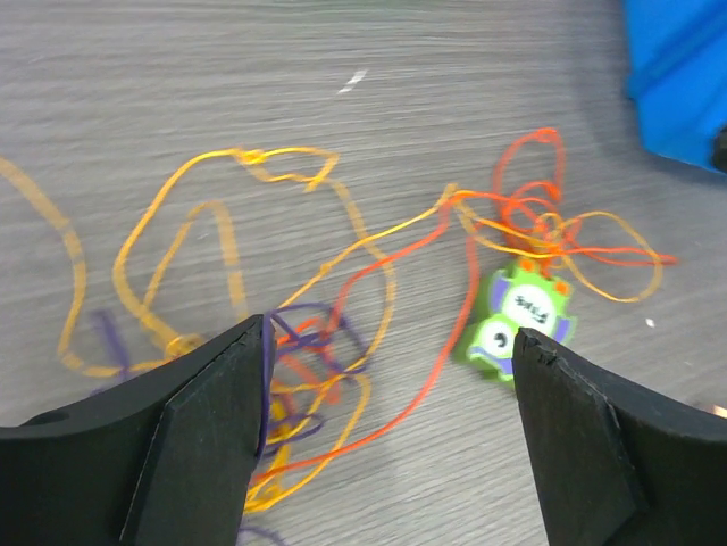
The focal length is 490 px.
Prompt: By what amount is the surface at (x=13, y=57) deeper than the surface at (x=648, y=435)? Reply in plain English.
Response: 7.0 inches, approximately.

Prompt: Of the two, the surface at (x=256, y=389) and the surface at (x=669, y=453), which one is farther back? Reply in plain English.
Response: Farther: the surface at (x=256, y=389)

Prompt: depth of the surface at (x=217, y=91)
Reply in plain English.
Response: It's 10.5 inches away.

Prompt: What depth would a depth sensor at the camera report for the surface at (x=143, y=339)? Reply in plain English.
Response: Roughly 8.9 inches from the viewpoint.

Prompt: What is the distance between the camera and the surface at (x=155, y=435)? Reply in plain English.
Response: The camera is 3.2 inches from the surface at (x=155, y=435).

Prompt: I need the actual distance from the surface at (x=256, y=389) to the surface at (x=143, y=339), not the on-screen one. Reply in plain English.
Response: About 4.6 inches, straight-line.

